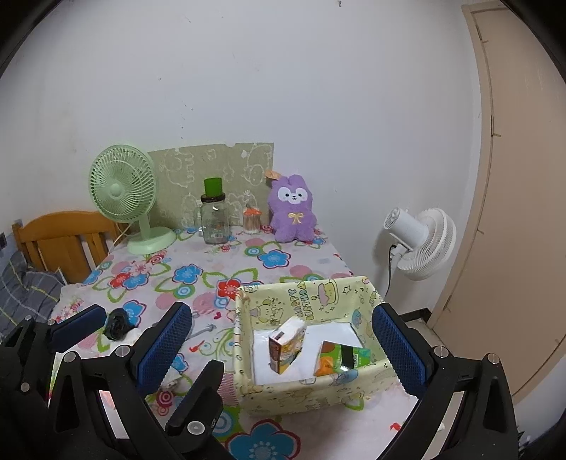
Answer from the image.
Width across the purple plush rabbit, please. (in m)
Answer: Close to 0.119m.
How far away from the viewer does the white fan sit (m)?
Answer: 0.648m, roughly.
